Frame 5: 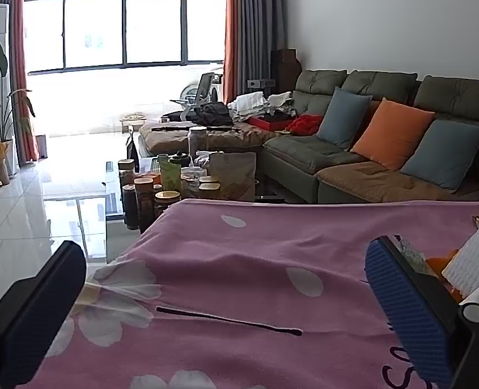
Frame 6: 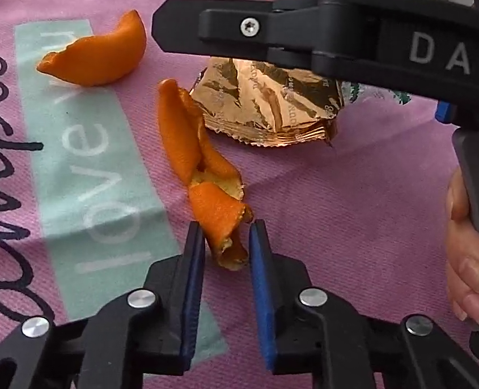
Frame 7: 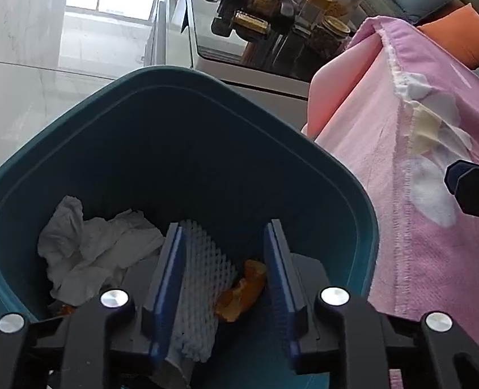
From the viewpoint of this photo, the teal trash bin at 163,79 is 0.20 m away.
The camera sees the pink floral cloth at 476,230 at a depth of 0.16 m.
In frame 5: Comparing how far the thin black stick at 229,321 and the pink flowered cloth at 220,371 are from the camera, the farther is the thin black stick.
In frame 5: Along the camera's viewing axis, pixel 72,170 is 3.13 m out.
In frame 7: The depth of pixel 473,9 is 1.48 m.
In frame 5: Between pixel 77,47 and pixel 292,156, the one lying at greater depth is pixel 77,47.
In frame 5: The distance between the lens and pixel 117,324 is 0.26 m.
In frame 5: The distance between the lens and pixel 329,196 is 1.78 m.
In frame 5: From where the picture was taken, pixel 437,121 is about 1.59 m away.
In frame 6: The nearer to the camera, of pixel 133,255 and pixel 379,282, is pixel 133,255.
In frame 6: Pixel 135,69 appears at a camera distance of 0.17 m.
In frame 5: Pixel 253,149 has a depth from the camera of 2.55 m.
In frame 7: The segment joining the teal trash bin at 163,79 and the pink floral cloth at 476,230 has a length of 0.20 m.
